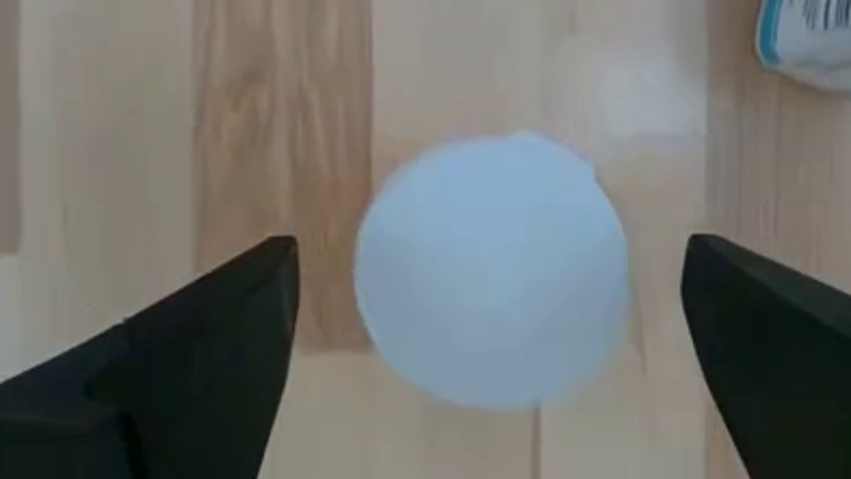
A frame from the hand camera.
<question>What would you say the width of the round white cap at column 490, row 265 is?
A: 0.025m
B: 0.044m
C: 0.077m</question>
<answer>B</answer>
